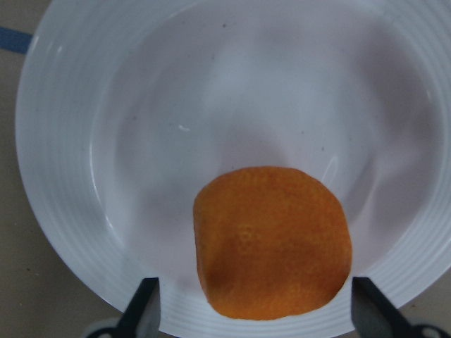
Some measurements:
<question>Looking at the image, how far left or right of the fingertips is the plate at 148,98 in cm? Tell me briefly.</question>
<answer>Approximately 4.9 centimetres left.</answer>
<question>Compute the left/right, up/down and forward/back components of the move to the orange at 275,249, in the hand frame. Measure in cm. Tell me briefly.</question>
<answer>I'd say 0.6 centimetres right, 3.0 centimetres up and 3.1 centimetres back.</answer>
